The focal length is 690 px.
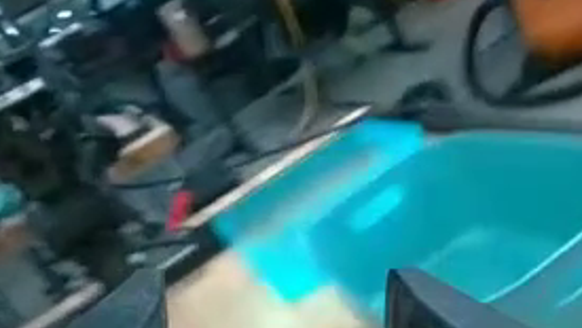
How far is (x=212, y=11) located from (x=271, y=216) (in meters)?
3.402

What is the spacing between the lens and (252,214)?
26.76 inches

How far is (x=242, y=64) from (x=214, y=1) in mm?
416

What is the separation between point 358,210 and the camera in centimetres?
50.1

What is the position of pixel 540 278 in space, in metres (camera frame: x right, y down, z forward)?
(0.109, 0.051, 0.312)

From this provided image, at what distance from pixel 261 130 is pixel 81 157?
339.0 centimetres

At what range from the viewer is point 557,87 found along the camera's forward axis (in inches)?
111.11

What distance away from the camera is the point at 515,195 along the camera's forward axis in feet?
1.547

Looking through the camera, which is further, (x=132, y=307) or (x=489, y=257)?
(x=489, y=257)

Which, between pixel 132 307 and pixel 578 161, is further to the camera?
pixel 578 161

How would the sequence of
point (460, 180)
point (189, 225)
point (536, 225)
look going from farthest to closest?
point (189, 225) → point (460, 180) → point (536, 225)

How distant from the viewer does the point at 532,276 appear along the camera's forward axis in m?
0.310

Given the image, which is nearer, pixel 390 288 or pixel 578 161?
pixel 390 288

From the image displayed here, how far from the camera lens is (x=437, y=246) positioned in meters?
0.516

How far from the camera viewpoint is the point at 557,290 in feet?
1.048

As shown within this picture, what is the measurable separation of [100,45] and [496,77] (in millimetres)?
2084

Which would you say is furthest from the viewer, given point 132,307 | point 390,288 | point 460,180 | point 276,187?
point 276,187

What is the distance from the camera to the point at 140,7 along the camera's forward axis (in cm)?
383.9

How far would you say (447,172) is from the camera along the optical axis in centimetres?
51.2

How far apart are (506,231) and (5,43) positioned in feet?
1.507

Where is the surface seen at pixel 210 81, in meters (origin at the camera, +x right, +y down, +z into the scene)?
(-0.486, -0.489, 4.089)

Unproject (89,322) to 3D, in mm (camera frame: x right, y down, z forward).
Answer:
(-24, 19, 80)

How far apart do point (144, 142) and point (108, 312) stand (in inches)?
61.98
